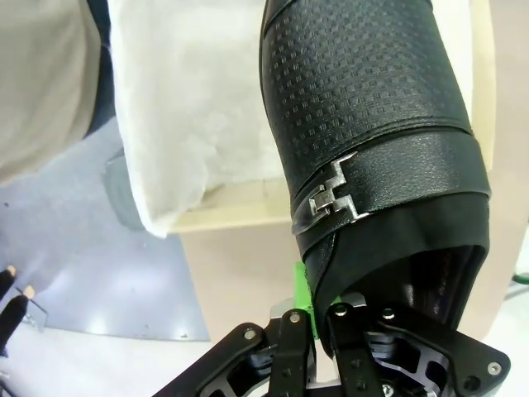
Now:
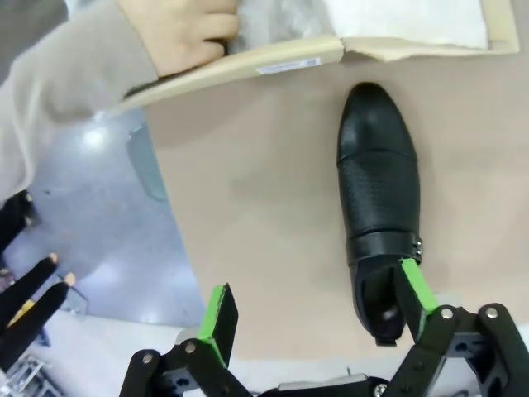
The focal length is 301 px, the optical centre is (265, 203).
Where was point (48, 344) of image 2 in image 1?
[5, 355]
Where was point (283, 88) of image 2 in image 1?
hidden
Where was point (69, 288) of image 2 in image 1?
[29, 301]
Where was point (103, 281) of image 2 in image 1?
[63, 295]
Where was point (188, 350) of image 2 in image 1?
on the gripper
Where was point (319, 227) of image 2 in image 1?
hidden
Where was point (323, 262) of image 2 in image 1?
hidden
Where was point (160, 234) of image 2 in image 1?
[122, 251]
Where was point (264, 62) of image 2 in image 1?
hidden
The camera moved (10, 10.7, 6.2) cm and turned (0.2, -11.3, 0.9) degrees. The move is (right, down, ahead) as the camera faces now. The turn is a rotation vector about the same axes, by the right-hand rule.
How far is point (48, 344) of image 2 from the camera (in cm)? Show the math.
In image 1: (5, 355)
Lens distortion: too large to triangulate
Depth by eye ≈ 240.2 cm
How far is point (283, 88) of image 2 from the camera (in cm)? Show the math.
In image 1: hidden, so can't triangulate
Depth by eye ≈ 30.4 cm
